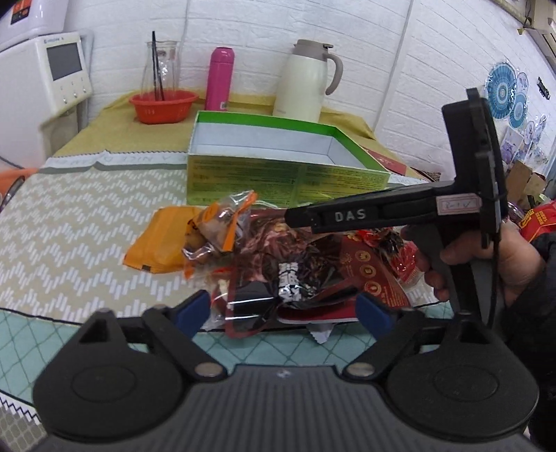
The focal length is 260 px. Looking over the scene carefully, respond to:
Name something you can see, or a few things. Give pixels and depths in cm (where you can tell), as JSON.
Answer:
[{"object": "shiny snack wrappers", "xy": [288, 264]}, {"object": "red basket", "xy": [162, 106], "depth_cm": 48.0}]

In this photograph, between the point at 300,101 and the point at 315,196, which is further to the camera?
the point at 300,101

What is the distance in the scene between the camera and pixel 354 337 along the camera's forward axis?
20.4 cm

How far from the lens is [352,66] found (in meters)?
0.697

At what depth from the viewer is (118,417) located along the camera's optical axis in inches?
1.38

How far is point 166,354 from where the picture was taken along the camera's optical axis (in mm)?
67

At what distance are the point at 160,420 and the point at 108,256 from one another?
22.0cm

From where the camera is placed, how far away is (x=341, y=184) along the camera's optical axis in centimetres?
33.7

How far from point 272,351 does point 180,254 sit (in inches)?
4.46

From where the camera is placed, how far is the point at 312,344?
19.2 cm

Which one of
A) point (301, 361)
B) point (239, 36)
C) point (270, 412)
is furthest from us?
point (239, 36)

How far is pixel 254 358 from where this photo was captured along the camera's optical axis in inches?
6.89

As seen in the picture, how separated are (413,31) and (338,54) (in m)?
0.306

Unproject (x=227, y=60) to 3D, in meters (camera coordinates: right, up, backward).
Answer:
(-0.152, 0.443, -0.553)

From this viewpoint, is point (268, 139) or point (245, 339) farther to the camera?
point (268, 139)

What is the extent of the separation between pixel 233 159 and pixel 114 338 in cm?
25.0

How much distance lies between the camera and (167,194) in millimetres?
284

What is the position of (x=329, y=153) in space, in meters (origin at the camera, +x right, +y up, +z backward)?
(0.086, 0.155, -0.498)
